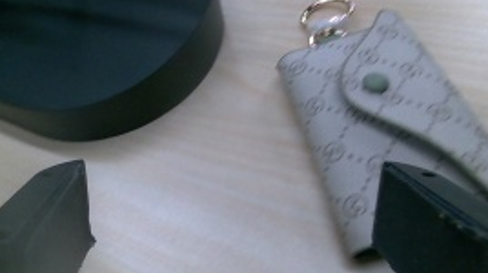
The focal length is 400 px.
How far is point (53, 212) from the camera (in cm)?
7.7
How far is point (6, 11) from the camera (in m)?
0.302
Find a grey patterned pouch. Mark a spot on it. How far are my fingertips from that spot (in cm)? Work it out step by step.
Where the fingertips would meet: at (227, 181), depth ≈ 11.2 cm
Grey patterned pouch: at (385, 111), depth ≈ 15.5 cm
Forward = object depth - fingertip depth = 15.5 - 11.2 = 4.3 cm
Right of the fingertips ≈ 6.6 cm
Down from the fingertips ≈ -2.5 cm
Distance = √(forward² + right² + down²) = √(4.3² + 6.6² + (-2.5)²) = 8.3 cm
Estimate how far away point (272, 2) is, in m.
0.243
